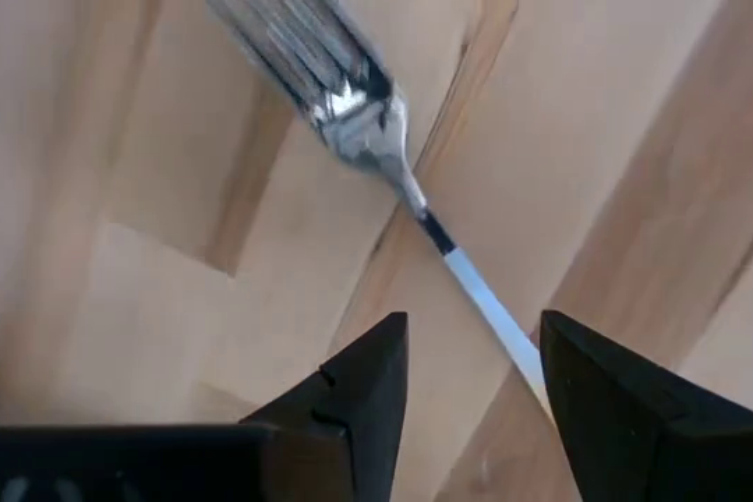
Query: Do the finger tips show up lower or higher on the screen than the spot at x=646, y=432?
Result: higher
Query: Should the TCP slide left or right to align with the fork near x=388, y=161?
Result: left
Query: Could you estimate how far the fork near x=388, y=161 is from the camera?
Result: roughly 13 cm
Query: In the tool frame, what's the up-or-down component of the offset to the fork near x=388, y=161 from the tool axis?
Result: up 4 cm
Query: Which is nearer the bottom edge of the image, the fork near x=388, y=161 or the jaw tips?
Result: the jaw tips
